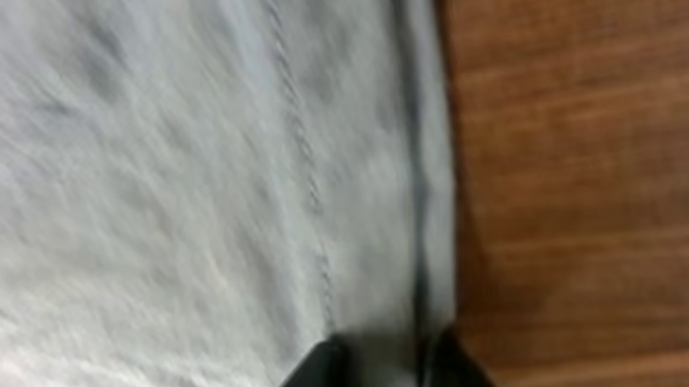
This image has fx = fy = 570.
Which one is more distant from the lens: pixel column 133, row 262 or pixel column 297, row 138?
pixel column 133, row 262
Relative to the camera, is pixel column 412, row 147 nearer than pixel column 208, row 384? (Y/N)
Y
Guess how far pixel column 9, row 182 is from the lens. Measure in inches.
around 4.2 in
How far away does pixel column 126, row 182 sit from the point where this was shot? Measure in inches.
around 3.9 in
